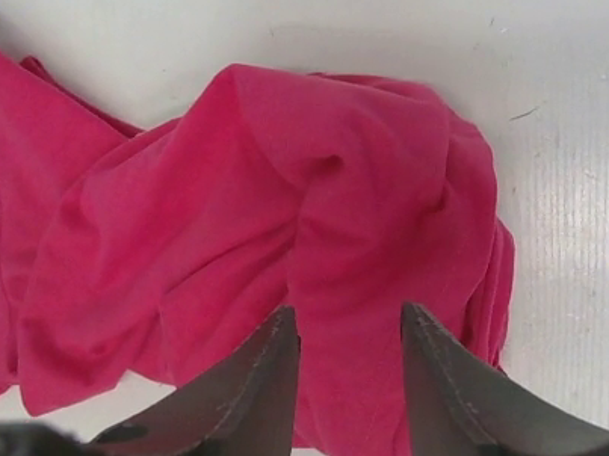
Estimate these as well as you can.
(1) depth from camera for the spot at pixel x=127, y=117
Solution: Close to 13.2 inches.
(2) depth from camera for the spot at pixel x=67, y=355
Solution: Close to 13.0 inches.
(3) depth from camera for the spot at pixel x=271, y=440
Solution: Close to 3.6 inches.
